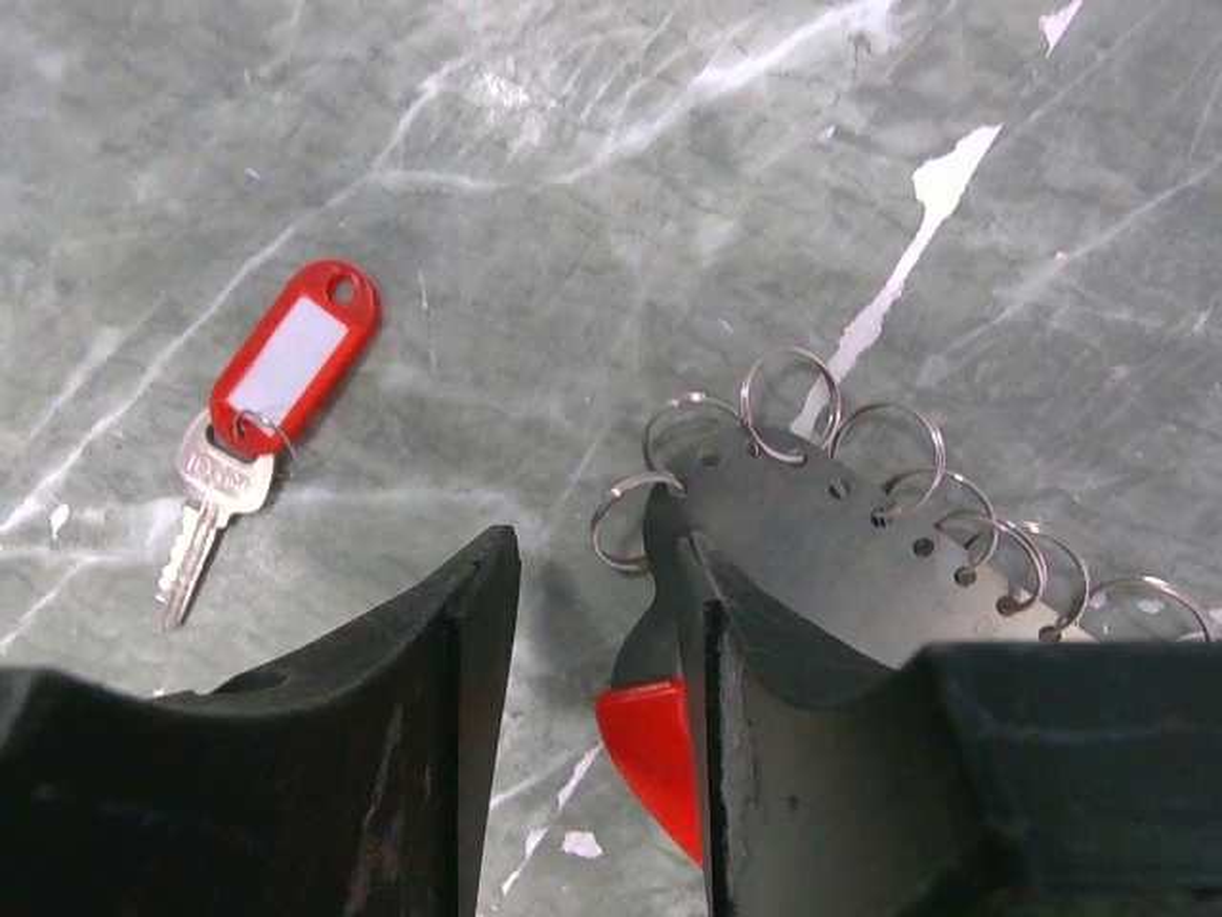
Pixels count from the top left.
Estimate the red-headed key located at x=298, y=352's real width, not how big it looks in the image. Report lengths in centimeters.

2.3 centimeters.

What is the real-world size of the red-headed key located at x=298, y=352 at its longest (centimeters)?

4.8 centimeters.

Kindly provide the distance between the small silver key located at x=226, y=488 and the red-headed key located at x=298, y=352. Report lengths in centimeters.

3.6 centimeters.

